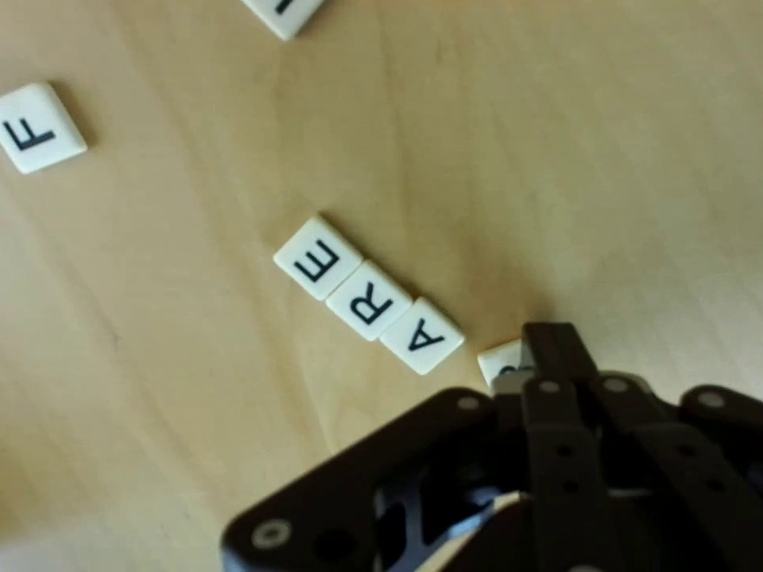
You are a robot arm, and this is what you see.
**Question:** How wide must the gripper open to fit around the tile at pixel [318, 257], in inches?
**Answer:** 0.7 inches

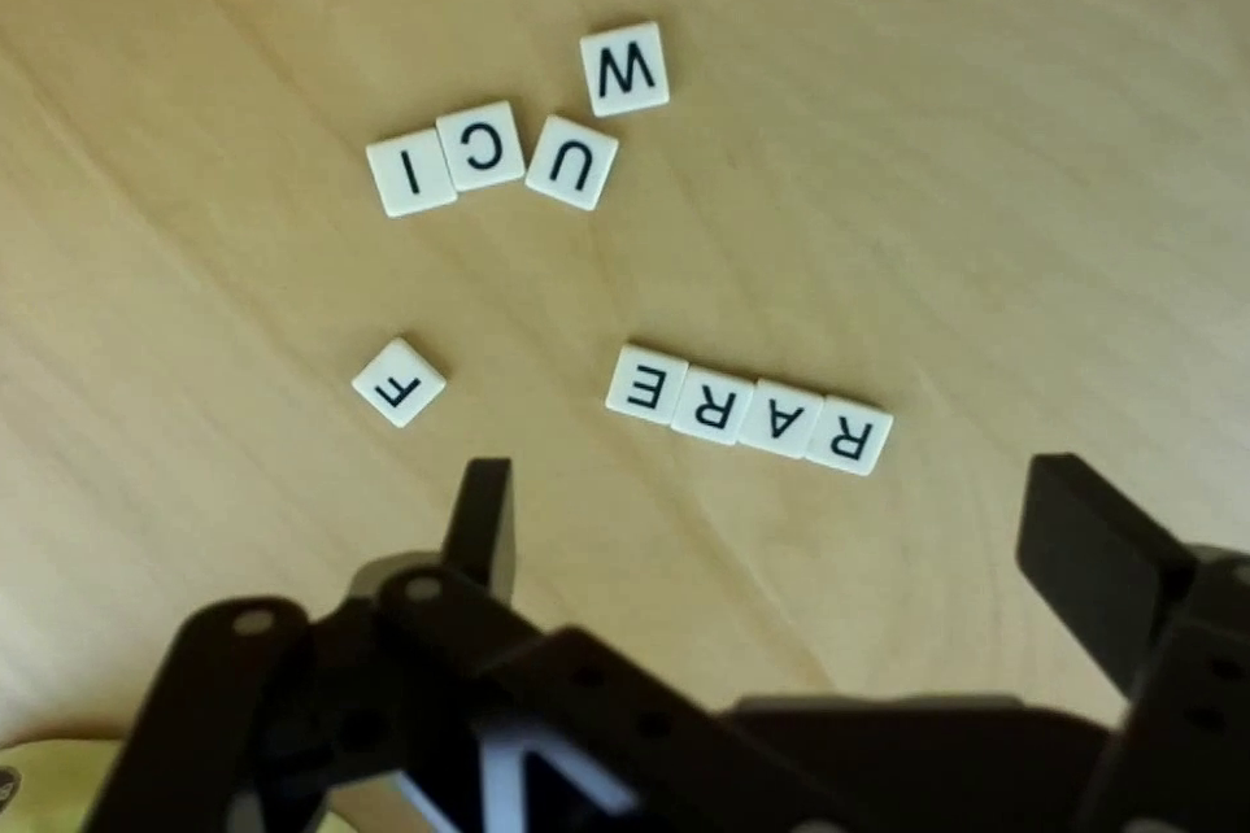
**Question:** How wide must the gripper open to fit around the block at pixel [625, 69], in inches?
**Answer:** 0.7 inches

